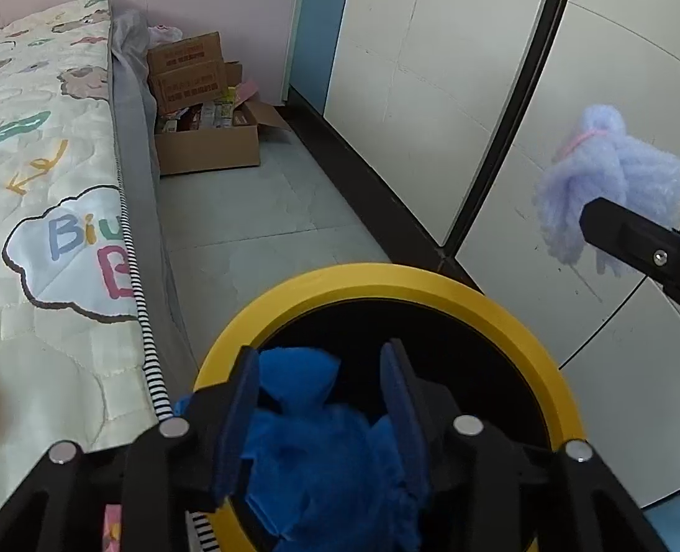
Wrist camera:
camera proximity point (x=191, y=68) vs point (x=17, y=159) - point (x=17, y=159)
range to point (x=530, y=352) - 278 mm
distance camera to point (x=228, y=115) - 1360 mm
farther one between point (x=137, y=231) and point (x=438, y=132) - point (x=438, y=132)
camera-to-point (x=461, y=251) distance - 859 mm
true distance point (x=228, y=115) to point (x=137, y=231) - 1257 mm
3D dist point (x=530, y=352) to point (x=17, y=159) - 507 mm
